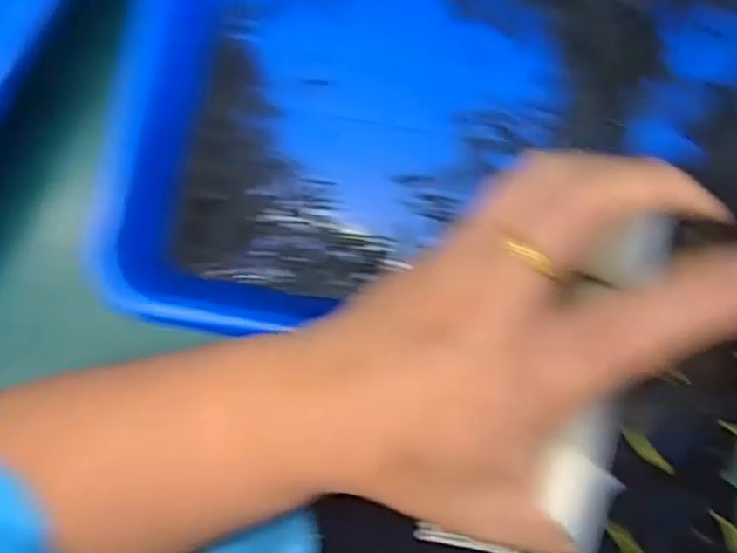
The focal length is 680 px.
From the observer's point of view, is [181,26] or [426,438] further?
[181,26]

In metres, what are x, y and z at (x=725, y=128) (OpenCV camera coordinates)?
(0.143, -0.060, 0.253)

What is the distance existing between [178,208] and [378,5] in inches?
4.71

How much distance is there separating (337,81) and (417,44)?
0.123ft

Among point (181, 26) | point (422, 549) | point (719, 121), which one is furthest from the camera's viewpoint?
point (181, 26)

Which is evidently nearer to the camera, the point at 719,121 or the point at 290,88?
the point at 719,121

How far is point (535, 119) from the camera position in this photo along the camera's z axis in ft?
0.884

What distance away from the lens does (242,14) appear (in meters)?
0.290

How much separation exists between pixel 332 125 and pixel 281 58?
1.41 inches

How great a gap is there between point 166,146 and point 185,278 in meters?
0.054

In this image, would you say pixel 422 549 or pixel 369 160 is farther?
pixel 369 160

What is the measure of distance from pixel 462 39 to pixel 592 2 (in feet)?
0.185

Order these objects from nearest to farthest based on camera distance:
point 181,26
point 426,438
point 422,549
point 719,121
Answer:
point 426,438 < point 422,549 < point 719,121 < point 181,26

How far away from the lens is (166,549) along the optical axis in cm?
22.3

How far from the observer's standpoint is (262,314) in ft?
0.938

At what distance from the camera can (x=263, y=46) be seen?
28.9 centimetres

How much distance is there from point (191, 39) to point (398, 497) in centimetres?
20.0

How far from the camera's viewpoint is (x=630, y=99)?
261 mm

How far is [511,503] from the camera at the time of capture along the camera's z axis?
19.2cm

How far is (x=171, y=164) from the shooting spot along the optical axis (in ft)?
0.947

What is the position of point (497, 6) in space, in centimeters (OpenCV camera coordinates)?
(5.6, -11.6, 27.7)

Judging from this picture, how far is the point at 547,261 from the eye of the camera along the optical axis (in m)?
0.167

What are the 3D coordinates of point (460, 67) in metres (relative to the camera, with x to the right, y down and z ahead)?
(0.040, -0.090, 0.280)
